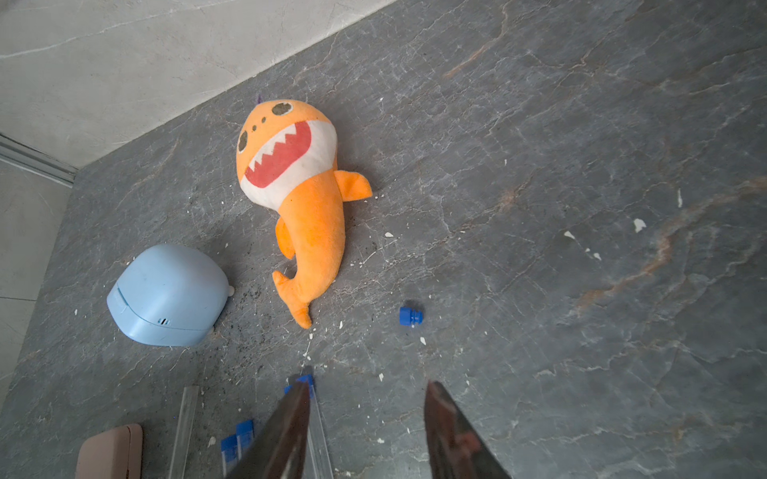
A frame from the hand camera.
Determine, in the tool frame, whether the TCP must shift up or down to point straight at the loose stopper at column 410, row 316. Down
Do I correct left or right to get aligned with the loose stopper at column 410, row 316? Right
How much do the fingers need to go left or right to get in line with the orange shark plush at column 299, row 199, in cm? 7.0 cm to the left
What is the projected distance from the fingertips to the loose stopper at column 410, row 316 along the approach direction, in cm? Approximately 12.8 cm
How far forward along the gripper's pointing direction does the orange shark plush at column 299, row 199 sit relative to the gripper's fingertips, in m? Approximately 0.185 m
